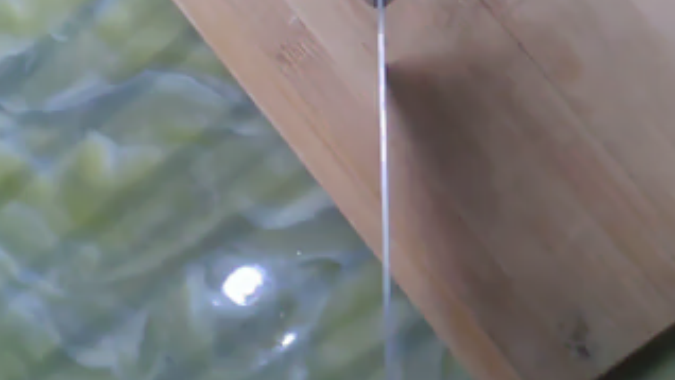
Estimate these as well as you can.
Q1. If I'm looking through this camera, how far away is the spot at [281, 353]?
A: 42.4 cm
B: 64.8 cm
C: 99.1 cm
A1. A

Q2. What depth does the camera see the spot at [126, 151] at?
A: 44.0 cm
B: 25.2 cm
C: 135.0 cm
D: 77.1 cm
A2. A

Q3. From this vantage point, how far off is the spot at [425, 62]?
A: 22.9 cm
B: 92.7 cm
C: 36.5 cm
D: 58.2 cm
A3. C

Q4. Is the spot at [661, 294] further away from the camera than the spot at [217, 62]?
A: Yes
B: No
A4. B

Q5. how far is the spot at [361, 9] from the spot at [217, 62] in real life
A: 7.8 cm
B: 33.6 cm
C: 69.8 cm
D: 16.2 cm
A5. A

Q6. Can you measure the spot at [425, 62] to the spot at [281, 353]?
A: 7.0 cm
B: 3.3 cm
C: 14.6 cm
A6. C

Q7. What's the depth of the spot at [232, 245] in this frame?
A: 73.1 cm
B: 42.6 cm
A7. B

